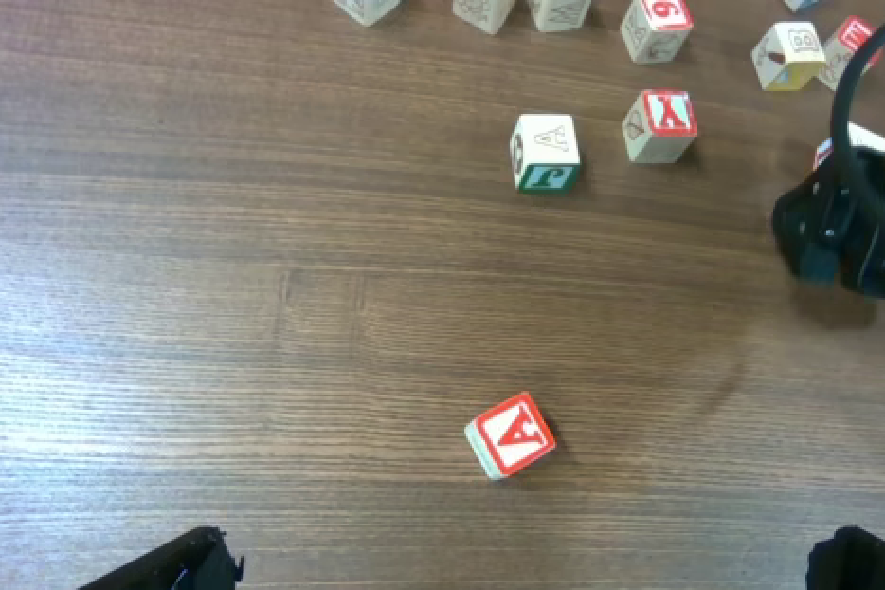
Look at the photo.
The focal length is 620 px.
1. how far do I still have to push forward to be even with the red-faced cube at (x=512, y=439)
6.4 inches forward.
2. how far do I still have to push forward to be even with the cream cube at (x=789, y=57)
14.1 inches more.
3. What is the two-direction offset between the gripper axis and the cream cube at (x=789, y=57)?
Shift it 6.4 inches to the right and 2.5 inches up.
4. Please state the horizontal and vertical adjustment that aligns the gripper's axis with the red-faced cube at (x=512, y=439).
To line the gripper up with the red-faced cube at (x=512, y=439) in its own frame, it should move 0.4 inches to the left and 3.5 inches down.
